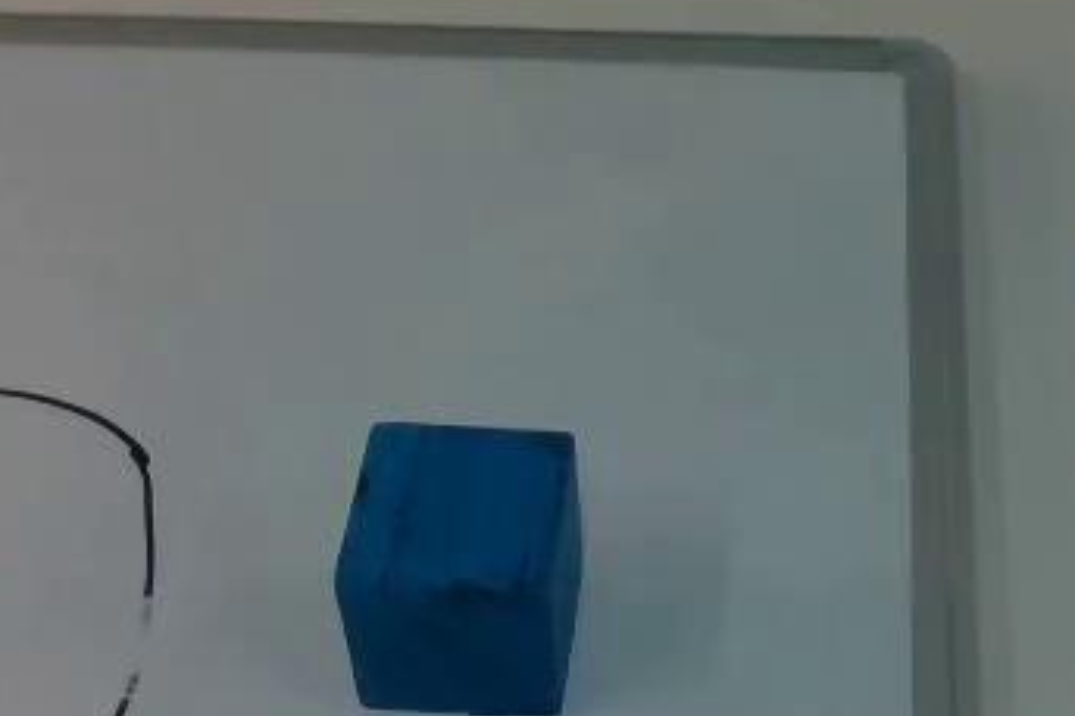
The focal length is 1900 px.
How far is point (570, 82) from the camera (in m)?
0.625
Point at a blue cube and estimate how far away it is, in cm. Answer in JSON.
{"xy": [460, 567], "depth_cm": 42.7}
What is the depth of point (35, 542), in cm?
50.1
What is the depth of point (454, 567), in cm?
42.7
